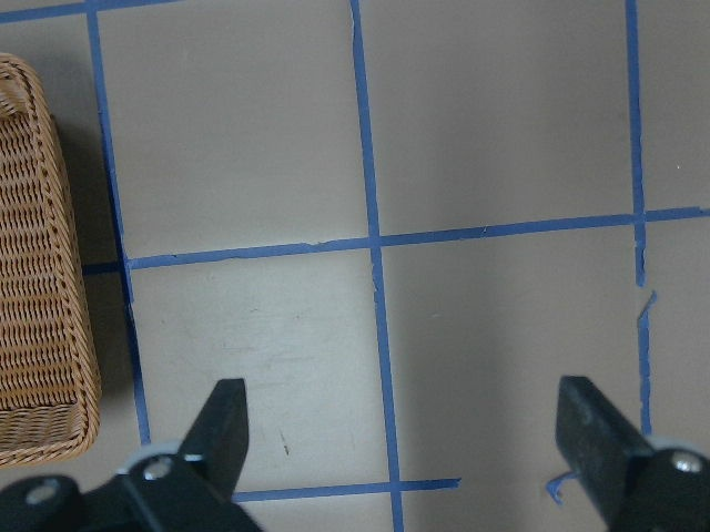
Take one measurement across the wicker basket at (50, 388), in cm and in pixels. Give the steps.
True span ~ 28.9 cm
Opposite edges: (49, 115), (49, 460)
Span in the image = 460 - 115 = 345 px
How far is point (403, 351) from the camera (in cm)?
48.6
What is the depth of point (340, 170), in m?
0.472
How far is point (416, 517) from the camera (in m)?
0.501
